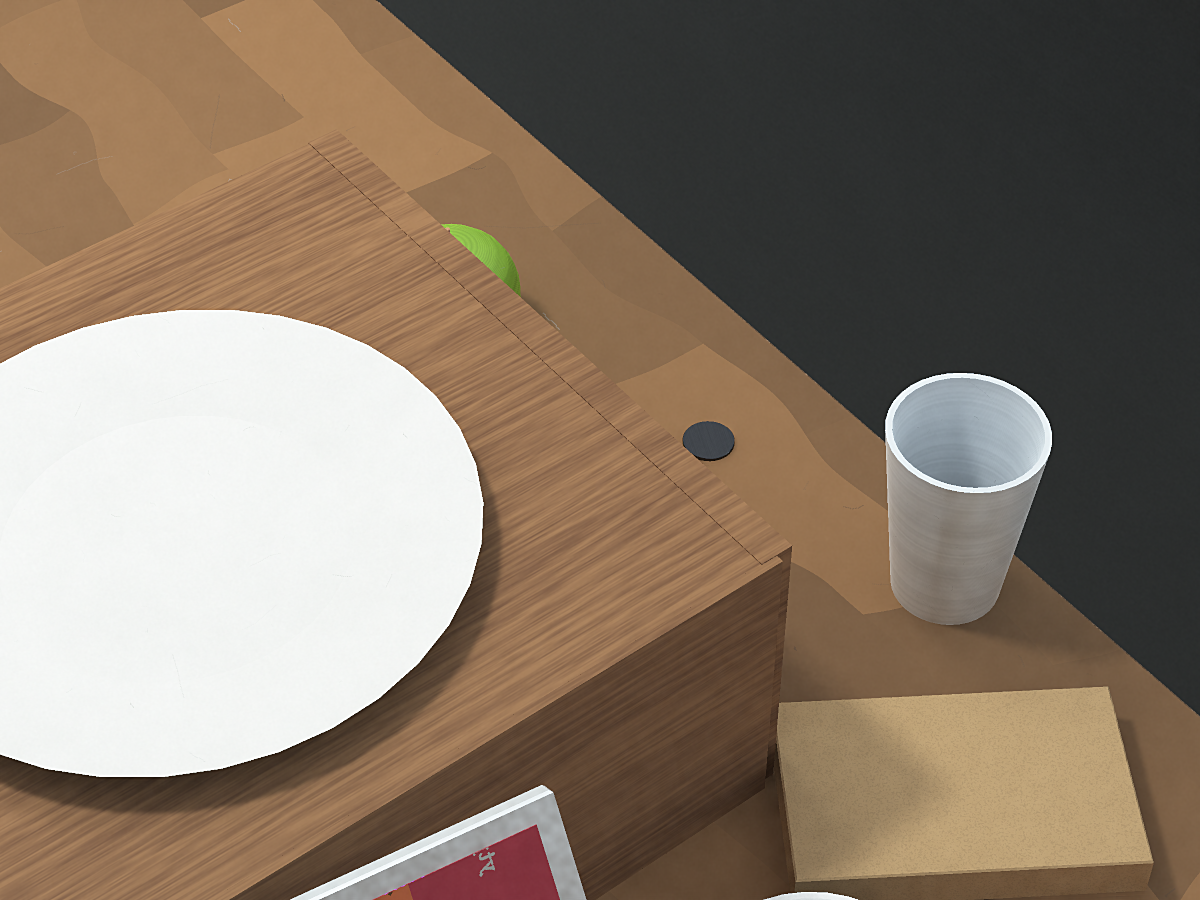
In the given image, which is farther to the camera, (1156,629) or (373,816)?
(1156,629)

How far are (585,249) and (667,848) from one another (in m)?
0.378

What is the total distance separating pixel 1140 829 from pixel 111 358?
1.525ft

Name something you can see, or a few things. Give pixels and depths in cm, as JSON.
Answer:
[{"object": "cup", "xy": [952, 523], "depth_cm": 104.9}, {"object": "box", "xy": [959, 796], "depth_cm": 102.0}]

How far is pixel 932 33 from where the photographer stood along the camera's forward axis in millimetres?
1445

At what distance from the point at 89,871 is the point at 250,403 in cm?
22.2

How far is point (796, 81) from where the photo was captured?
5.205 feet

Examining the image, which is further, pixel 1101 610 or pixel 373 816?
pixel 1101 610

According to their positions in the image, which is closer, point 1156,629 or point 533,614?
point 533,614

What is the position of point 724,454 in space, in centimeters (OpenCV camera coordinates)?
(6.0, 0.2, 118.1)

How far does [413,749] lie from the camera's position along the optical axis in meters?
0.880

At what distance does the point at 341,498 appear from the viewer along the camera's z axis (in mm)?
958

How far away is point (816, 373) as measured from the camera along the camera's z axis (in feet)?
5.688

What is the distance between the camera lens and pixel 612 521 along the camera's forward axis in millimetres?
955

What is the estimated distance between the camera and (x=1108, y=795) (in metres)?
1.020

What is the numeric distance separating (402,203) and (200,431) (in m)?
0.160

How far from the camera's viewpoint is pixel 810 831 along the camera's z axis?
1008 millimetres

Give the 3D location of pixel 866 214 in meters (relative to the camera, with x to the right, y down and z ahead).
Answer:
(0.173, -0.153, 1.589)
